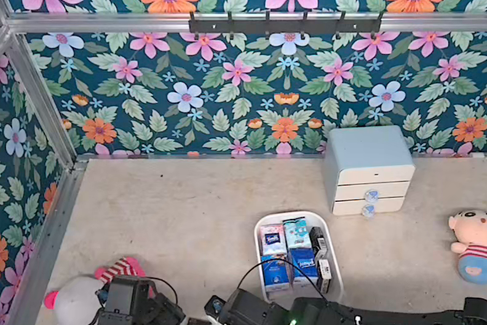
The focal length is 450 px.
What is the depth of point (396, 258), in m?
1.041
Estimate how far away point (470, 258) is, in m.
0.967
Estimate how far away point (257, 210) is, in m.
1.119
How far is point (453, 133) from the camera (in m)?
1.215
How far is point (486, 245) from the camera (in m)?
0.976
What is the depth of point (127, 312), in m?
0.656
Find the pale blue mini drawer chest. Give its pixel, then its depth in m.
(368, 172), 0.994 m
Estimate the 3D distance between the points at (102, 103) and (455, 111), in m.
0.899
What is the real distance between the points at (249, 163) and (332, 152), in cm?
26.7
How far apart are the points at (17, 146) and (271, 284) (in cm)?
66.9
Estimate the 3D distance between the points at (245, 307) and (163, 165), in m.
0.683
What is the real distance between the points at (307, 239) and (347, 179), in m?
0.161
